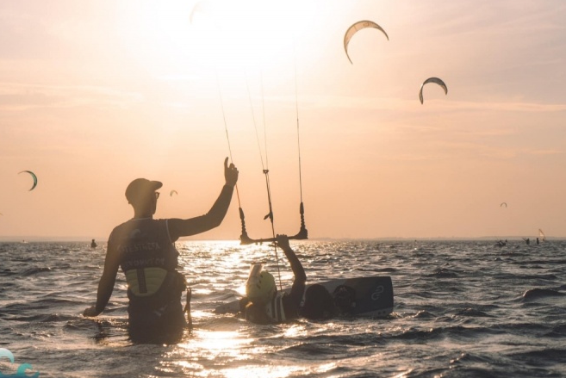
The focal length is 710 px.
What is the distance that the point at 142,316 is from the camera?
8541mm

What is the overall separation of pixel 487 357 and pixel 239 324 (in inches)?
188

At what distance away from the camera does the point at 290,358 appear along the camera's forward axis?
9001 millimetres

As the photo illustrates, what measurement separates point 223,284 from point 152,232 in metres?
15.3

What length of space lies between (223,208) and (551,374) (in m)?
4.22

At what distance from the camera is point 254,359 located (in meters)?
8.82

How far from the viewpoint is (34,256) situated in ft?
213

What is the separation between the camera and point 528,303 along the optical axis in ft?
52.4

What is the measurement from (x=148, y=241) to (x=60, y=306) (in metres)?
8.61

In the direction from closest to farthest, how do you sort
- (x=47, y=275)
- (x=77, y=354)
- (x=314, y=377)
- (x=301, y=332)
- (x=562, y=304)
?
1. (x=314, y=377)
2. (x=77, y=354)
3. (x=301, y=332)
4. (x=562, y=304)
5. (x=47, y=275)

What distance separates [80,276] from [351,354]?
2157 cm

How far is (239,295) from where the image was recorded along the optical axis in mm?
18585

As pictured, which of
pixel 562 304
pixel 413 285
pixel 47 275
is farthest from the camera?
pixel 47 275

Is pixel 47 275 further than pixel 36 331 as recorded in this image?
Yes

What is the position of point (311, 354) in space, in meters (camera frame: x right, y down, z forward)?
(0.38, 2.21, 9.40)

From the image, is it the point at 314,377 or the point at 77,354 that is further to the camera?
the point at 77,354

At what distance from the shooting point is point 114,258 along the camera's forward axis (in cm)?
851

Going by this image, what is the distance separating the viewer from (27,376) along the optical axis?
306 inches

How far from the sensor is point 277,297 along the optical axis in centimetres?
1187

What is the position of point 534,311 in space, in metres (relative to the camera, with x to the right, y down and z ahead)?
(5.17, 2.52, 14.43)

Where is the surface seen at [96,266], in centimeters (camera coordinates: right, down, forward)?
(-1075, 448, 4088)

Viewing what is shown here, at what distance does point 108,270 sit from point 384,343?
4.25 meters
